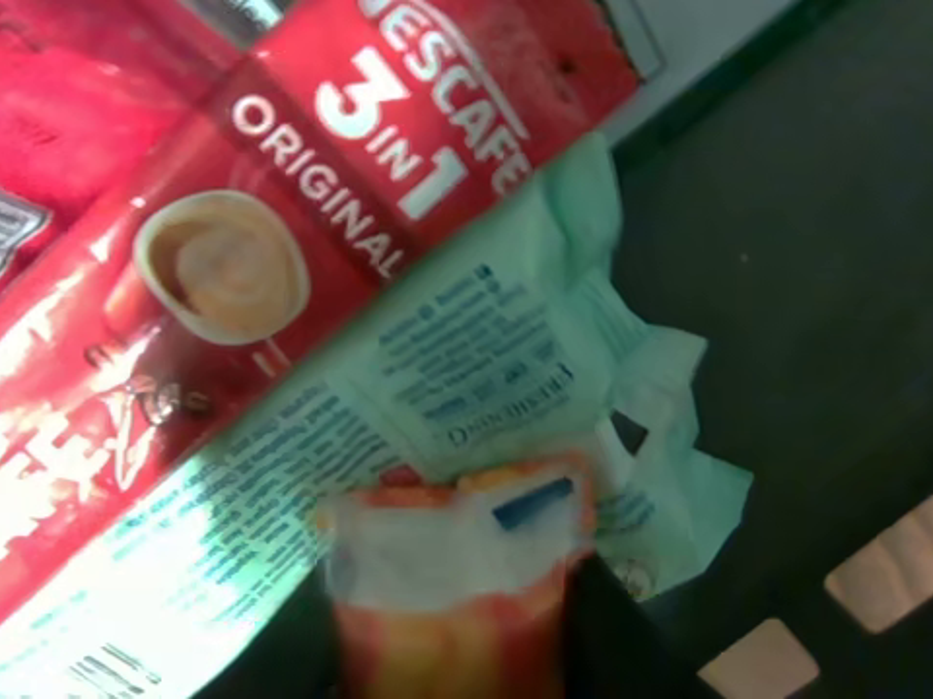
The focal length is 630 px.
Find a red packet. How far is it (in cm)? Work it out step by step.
Pixel: (395, 107)
Opposite edges: (91, 208), (254, 401)
Size in the image = sqrt((254 - 91)^2 + (401 - 208)^2) = 253 px
Physical size: about 2.8 cm
Distance = focal length * physical size / size in the image = 630 * 2.8 / 253 = 7.0 cm
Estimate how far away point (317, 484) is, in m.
0.084
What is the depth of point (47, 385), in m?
0.071
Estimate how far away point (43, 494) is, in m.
0.075
